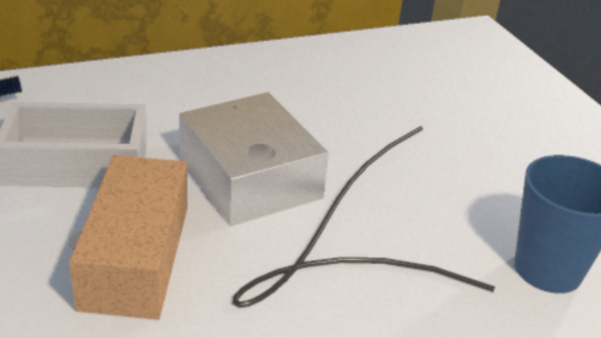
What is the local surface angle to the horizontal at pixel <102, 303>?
90 deg
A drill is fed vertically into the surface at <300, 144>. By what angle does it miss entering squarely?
0 deg
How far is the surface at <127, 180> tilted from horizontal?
0 deg
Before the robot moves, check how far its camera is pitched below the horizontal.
36 deg
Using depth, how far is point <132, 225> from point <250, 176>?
11 centimeters
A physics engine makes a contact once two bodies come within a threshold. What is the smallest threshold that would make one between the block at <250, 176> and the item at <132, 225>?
2 centimeters
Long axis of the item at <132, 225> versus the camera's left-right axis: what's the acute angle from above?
88 deg
